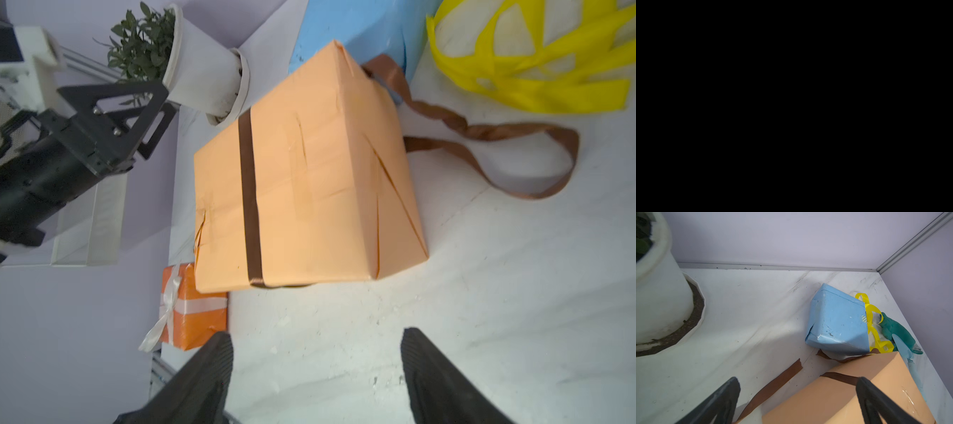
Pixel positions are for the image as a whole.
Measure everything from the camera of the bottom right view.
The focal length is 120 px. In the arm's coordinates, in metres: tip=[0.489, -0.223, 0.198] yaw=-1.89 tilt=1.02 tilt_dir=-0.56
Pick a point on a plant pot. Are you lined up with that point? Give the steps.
Plant pot: at (660, 294)
Going straight down, the gripper lands at: (768, 386)
Gap right in the picture ~ -0.159 m
Gap up in the picture ~ 0.091 m
Picture right, in the arm's axes = (cos(yaw), sin(yaw)) = (cos(-1.89), sin(-1.89)) = (-0.314, -0.949)
Picture up, in the arm's axes = (-sin(yaw), cos(yaw)) = (0.949, -0.314)
Move = gap right * picture right + gap up * picture up = -0.159 * (-0.314, -0.949) + 0.091 * (0.949, -0.314) = (0.136, 0.122) m
Target = tip + move = (0.489, -0.223) + (0.136, 0.122) = (0.625, -0.101) m
Distance to move = sqrt(0.136**2 + 0.122**2) = 0.183 m
Lined up (within 0.02 m)? 0.183 >= 0.02, so no
